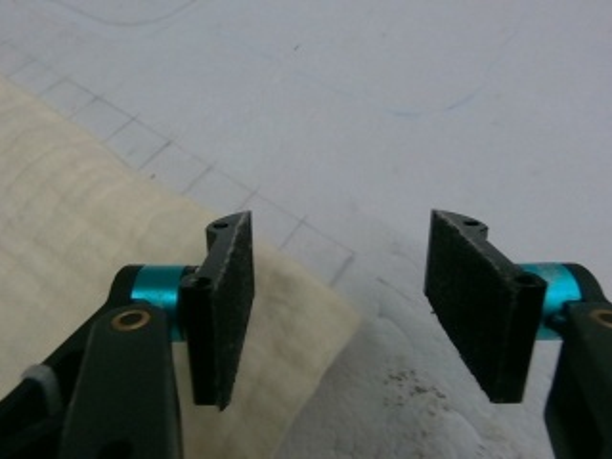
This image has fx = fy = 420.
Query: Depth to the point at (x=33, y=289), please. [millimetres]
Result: 95 mm.
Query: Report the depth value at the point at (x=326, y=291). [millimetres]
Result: 120 mm.
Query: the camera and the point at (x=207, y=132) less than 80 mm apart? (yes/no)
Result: No.
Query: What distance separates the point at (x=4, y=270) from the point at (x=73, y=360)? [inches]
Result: 1.9 in.
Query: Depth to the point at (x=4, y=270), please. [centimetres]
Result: 9.7 cm.
